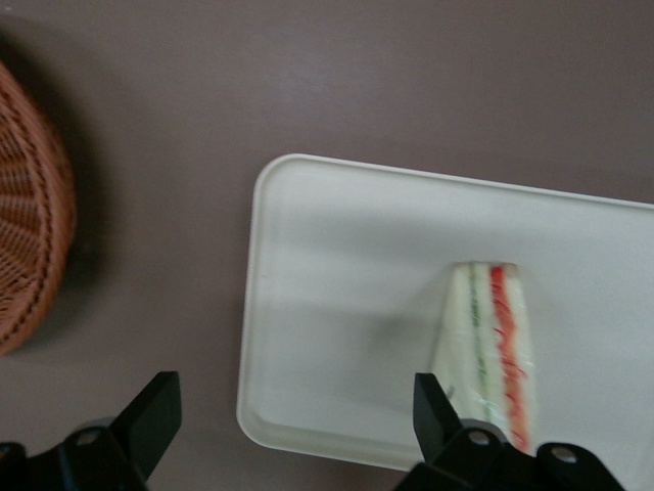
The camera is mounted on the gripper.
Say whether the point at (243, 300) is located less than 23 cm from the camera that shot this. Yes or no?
no
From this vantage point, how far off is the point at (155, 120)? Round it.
31 cm
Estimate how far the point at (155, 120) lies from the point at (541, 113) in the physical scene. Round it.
29 cm
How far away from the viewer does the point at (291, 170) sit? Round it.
31 cm
